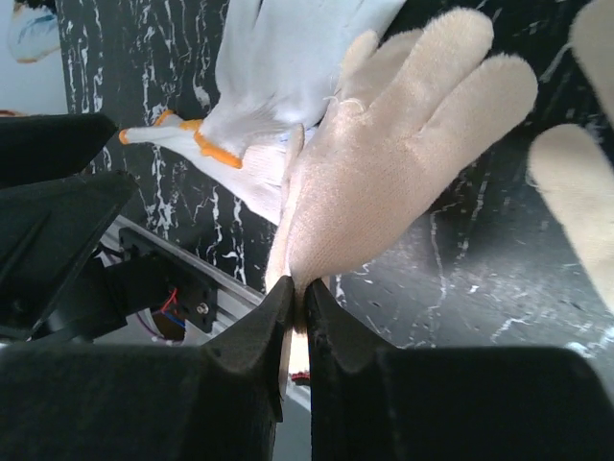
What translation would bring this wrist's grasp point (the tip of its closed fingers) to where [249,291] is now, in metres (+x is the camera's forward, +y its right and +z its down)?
(0.239, -0.057, 0.039)

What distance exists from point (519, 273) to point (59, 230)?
0.242 meters

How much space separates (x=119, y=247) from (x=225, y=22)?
353 mm

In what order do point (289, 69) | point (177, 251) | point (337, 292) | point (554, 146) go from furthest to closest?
point (177, 251) > point (337, 292) > point (289, 69) > point (554, 146)

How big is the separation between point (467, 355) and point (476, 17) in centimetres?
16.7

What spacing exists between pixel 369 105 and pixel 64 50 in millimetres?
549

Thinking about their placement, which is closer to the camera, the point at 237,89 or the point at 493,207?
the point at 493,207

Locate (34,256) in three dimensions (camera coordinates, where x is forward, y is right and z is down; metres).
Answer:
(0.156, -0.115, 0.009)

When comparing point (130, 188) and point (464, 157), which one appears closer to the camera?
point (464, 157)

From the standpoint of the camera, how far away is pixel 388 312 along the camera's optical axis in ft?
0.946

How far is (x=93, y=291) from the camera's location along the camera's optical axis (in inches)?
14.86

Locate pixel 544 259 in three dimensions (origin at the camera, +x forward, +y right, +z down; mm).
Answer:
(214, 136, 14)

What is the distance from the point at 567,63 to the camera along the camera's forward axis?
0.615 feet

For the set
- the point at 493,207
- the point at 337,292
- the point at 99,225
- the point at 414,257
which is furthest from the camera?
the point at 337,292

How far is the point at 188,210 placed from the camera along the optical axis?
421 mm

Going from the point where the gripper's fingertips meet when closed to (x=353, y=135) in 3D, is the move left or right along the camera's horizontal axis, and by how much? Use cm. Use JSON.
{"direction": "right", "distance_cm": 2.1}

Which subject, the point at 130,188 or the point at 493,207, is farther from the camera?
the point at 493,207

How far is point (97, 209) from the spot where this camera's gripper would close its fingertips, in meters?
0.095

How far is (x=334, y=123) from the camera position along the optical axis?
17.0 centimetres

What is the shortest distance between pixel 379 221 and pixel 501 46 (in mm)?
143

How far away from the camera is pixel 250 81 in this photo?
0.301 metres

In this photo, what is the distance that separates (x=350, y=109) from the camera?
164 millimetres

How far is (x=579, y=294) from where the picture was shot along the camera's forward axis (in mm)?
207

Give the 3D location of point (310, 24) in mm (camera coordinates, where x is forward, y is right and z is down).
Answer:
(266, 2, -150)

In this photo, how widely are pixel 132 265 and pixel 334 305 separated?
15.40 inches

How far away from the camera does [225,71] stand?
0.314m

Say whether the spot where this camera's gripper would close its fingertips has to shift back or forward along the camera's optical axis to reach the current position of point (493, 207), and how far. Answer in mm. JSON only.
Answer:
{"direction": "forward", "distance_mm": 75}
